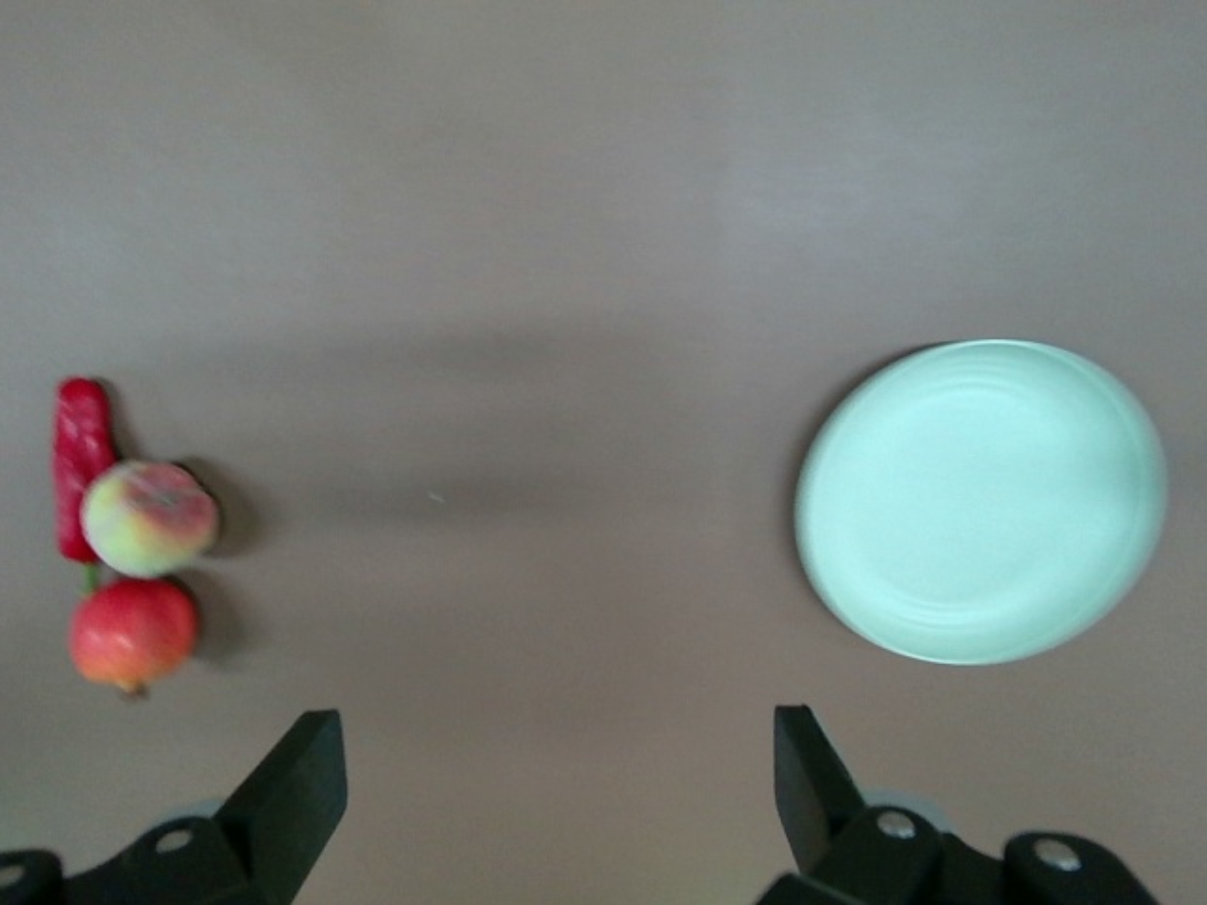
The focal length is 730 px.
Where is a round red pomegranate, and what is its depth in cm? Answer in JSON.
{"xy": [136, 626], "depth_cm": 52.2}
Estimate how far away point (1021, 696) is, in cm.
53.5
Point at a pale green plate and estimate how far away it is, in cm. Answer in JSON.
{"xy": [983, 491], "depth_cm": 49.5}
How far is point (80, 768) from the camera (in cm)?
62.5
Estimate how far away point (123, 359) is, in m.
0.532
